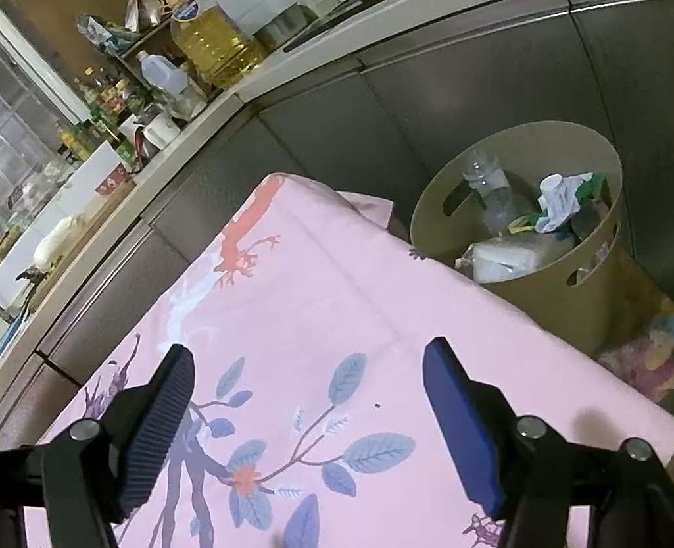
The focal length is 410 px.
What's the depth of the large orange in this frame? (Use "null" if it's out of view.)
null

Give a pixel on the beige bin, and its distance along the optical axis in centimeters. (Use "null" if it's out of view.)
column 587, row 298, 30.4 cm

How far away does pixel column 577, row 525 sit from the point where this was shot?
13.6 cm

